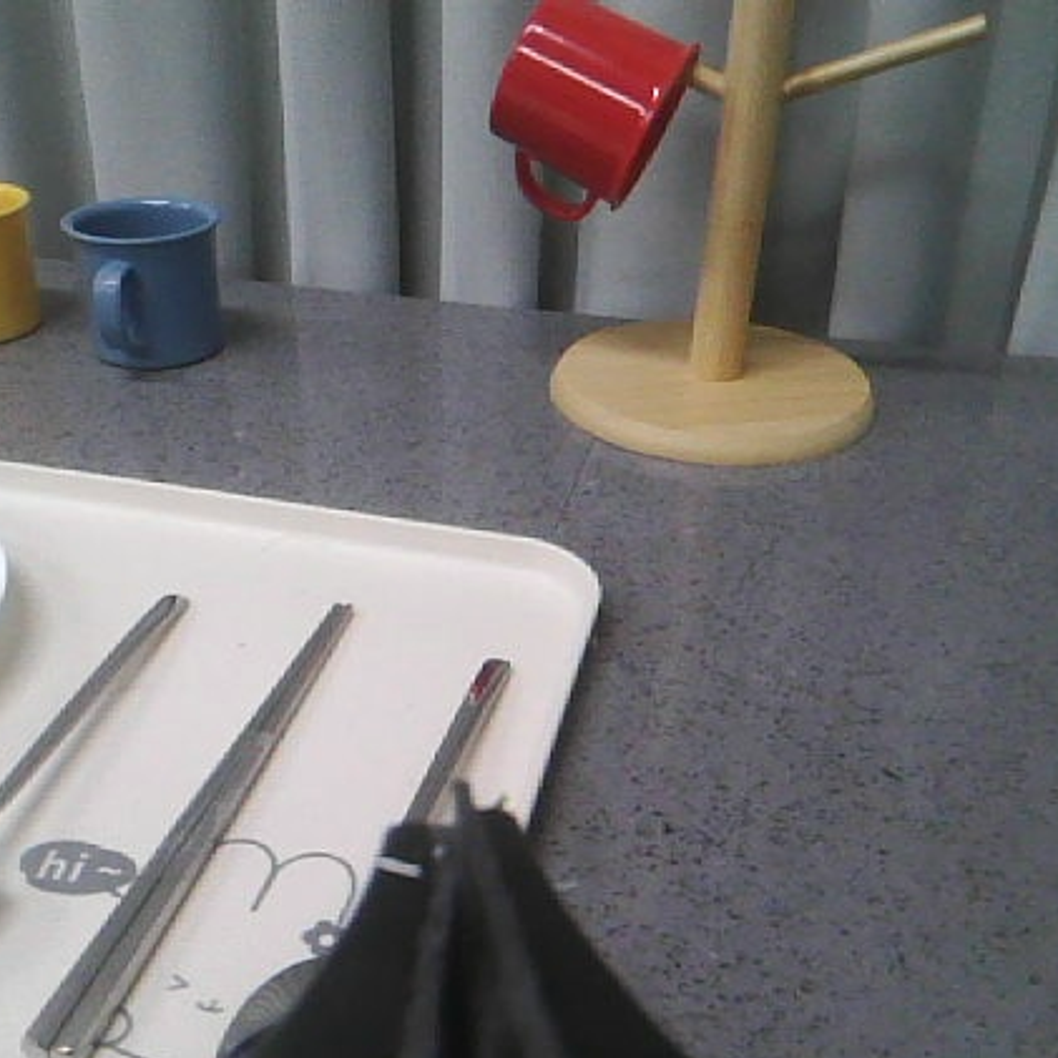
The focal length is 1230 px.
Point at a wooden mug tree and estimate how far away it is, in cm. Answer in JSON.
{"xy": [712, 390], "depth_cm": 56.3}
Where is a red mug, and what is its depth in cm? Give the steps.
Location: (589, 81)
Opposite edges: (500, 74), (656, 143)
Span in the image = √((656 − 500)² + (143 − 74)²) = 171 px
Physical span ≈ 7.1 cm
Depth = focal length × physical span / span in the image = 1230 × 7.1 / 171 = 51.1 cm
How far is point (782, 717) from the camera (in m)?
0.382
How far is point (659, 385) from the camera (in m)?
0.569
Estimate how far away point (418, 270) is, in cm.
72.4
